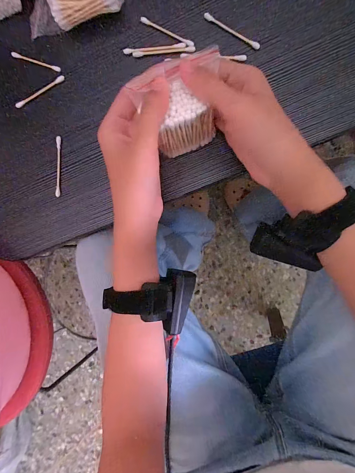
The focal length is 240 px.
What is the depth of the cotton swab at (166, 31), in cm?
26.6
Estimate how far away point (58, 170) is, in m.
0.29
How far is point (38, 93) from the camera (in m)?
0.29
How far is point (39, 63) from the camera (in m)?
0.29
